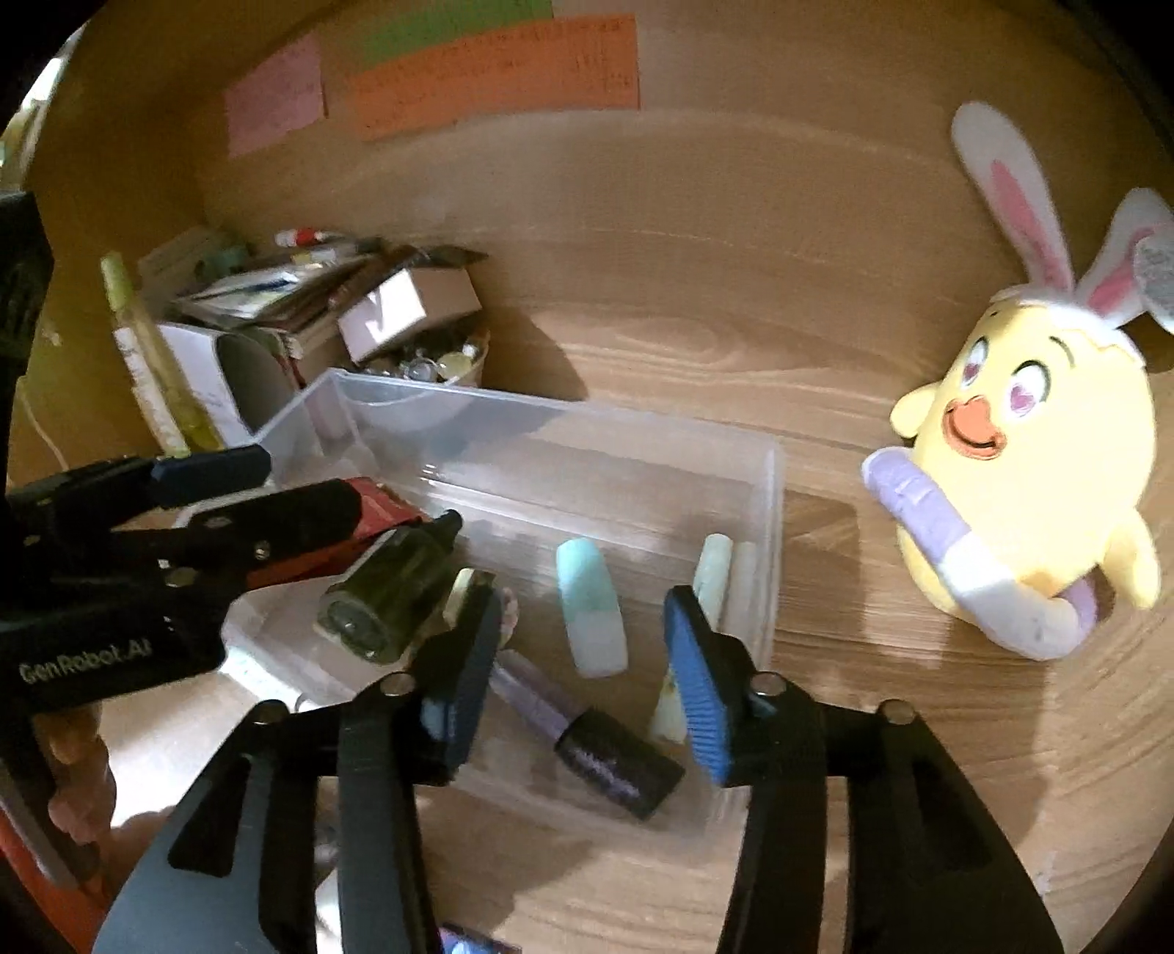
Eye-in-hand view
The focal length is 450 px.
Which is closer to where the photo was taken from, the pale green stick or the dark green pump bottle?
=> the dark green pump bottle
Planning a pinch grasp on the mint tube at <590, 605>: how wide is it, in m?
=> approximately 0.025 meters
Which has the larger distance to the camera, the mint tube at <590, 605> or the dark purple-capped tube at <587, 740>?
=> the mint tube
